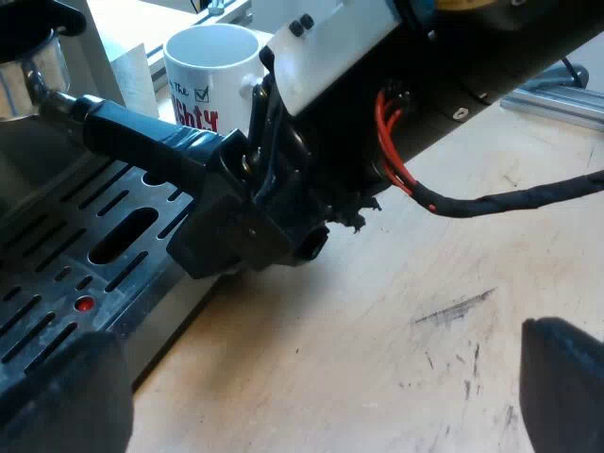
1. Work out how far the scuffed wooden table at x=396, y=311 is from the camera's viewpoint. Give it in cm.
40 cm
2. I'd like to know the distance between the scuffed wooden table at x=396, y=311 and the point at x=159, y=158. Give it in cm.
21 cm
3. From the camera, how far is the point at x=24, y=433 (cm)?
8 cm
